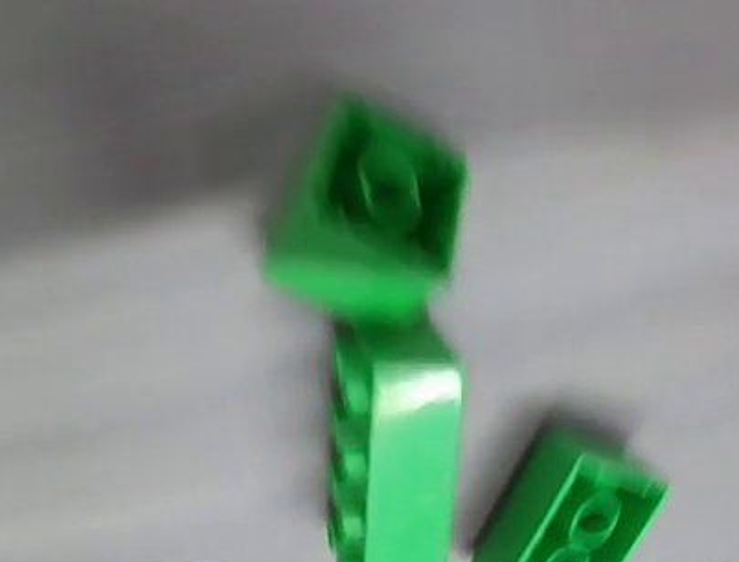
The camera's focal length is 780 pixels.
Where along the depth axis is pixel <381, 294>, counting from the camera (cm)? 15.2 centimetres.
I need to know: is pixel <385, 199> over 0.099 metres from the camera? Yes.
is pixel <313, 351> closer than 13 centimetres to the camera No.
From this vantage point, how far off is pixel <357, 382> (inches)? 6.0 inches.
